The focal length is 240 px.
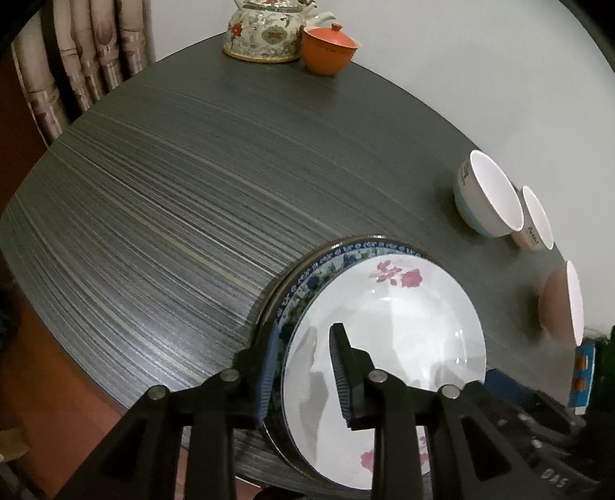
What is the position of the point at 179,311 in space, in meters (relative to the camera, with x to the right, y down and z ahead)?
(-0.086, 0.041, 0.145)

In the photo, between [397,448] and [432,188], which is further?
[432,188]

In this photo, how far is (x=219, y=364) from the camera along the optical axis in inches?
5.52

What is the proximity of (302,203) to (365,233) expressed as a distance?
0.193ft

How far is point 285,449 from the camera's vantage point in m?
0.108

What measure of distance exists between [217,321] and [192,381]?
46 mm

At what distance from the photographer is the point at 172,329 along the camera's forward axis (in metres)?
0.140

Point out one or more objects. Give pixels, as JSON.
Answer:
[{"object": "pink bowl", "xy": [564, 303]}, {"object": "floral teapot", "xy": [267, 26]}, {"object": "white-and-blue bowl", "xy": [489, 197]}, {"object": "blue-patterned plate", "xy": [327, 263]}, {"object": "curtain", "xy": [69, 62]}, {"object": "orange lidded cup", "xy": [329, 45]}]

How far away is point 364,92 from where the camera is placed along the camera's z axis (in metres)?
0.305

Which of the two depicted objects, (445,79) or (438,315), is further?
(445,79)

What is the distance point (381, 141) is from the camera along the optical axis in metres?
0.264

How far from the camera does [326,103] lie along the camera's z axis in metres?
0.267

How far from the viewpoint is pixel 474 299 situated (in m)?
0.219

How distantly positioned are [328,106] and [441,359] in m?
0.290

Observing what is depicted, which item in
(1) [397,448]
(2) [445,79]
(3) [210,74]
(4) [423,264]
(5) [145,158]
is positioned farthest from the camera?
(2) [445,79]

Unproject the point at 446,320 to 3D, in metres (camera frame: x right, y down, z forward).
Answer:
(0.102, 0.051, 0.154)

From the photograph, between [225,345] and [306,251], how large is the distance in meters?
0.090

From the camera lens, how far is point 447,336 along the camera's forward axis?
153 mm
